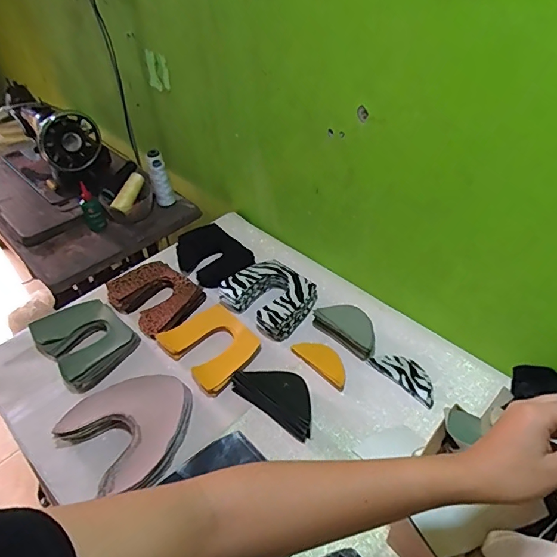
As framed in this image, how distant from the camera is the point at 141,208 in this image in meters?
1.103

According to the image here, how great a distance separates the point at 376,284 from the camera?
84.1cm

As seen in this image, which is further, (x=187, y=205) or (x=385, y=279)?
(x=187, y=205)

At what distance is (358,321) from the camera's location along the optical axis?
76.5 centimetres

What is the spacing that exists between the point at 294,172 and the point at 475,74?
1.307 feet

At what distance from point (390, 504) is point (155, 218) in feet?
3.092

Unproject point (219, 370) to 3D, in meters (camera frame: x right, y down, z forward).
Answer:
(-0.096, 0.149, 0.731)

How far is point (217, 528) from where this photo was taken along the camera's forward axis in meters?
0.313

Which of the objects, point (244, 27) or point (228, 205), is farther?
point (228, 205)

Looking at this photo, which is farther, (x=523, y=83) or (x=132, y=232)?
(x=132, y=232)

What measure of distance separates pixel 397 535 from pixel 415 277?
1.297 feet

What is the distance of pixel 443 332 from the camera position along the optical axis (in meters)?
0.782

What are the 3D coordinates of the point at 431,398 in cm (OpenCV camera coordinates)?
(23.3, 18.3, 68.5)

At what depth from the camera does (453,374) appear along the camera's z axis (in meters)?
0.718

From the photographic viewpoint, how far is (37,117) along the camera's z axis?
1.094 m

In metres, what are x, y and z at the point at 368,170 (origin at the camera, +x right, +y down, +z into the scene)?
(0.143, -0.171, 0.712)

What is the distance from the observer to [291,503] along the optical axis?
12.92 inches

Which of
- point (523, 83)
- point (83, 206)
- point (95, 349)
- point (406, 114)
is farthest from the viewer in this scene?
point (83, 206)

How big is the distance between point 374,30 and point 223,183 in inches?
22.28

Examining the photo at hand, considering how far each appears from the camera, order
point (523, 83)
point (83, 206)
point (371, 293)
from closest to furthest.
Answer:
1. point (523, 83)
2. point (371, 293)
3. point (83, 206)

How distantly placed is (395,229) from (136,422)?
0.497 metres

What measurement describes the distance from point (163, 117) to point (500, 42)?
2.926 feet

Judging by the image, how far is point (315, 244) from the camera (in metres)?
0.928
